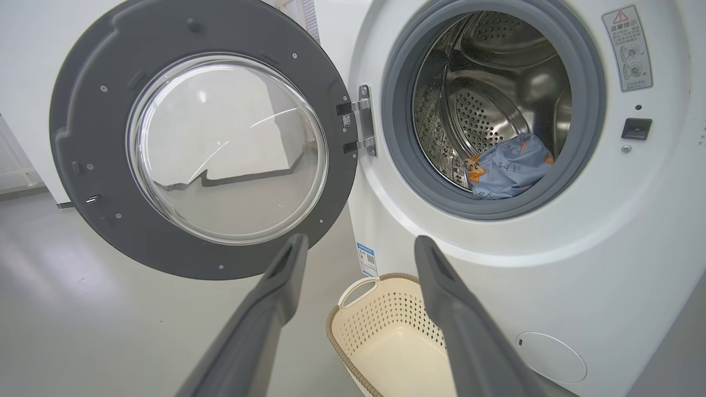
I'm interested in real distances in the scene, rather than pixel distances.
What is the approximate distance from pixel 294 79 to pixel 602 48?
383 mm

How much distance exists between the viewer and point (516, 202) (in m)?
0.39

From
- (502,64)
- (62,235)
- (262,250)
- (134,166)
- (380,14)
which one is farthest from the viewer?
(62,235)

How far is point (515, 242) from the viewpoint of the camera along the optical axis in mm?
417

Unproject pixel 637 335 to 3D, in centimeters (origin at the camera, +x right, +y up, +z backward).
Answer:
(35.8, -17.6, -32.0)

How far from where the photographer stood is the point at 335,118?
489 millimetres

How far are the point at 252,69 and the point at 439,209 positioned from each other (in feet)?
1.27

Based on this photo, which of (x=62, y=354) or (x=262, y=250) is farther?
(x=62, y=354)

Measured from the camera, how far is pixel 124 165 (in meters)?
0.35

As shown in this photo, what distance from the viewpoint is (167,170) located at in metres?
0.35

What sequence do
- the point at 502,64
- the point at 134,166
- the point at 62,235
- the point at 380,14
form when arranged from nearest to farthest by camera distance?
the point at 134,166, the point at 380,14, the point at 502,64, the point at 62,235

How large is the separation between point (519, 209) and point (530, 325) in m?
0.20

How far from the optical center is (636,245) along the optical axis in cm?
29.0

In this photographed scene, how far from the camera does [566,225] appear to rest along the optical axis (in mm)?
353

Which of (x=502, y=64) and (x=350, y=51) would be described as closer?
(x=350, y=51)

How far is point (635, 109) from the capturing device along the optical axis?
0.857 ft

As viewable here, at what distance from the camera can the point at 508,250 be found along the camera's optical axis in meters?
0.43

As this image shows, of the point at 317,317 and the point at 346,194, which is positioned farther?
the point at 317,317

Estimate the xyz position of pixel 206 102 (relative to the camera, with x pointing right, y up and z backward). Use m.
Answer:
(-0.191, 0.122, -0.352)

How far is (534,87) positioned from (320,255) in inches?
29.52

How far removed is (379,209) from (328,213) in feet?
0.41

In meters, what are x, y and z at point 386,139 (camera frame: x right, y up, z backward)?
(0.066, 0.109, -0.525)

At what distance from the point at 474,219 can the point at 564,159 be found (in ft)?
0.56
